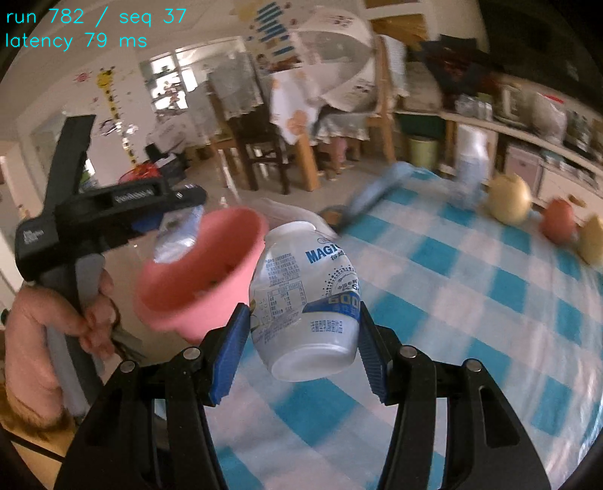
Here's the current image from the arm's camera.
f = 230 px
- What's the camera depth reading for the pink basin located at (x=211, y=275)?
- 416 millimeters
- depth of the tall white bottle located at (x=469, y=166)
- 263 millimeters
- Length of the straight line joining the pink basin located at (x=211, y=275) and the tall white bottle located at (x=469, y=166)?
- 481 millimeters
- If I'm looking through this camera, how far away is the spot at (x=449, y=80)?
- 813 millimeters
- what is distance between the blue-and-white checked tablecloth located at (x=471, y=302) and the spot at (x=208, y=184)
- 2405 millimeters
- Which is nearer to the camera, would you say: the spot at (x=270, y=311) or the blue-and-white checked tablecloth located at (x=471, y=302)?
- the spot at (x=270, y=311)
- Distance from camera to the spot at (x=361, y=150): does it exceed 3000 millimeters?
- nope
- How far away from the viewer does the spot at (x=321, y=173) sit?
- 1606 millimeters
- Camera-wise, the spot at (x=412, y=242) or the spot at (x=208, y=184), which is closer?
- the spot at (x=412, y=242)
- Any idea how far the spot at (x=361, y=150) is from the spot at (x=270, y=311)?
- 1899 millimeters
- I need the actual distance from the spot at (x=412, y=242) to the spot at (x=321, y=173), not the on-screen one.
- 1422 millimeters
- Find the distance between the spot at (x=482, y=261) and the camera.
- 233 millimeters
